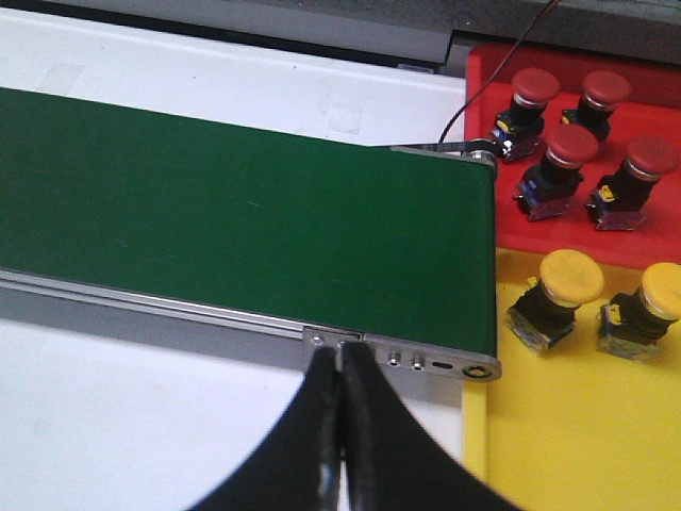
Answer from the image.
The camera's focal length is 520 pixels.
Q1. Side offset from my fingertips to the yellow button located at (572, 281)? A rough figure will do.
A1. Around 0.14m to the right.

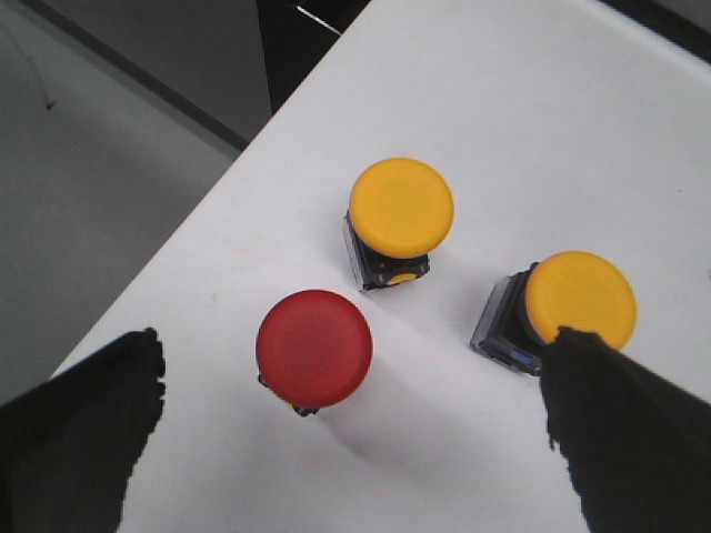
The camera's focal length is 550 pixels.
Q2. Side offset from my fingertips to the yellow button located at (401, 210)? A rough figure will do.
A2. Around 0.02m to the right.

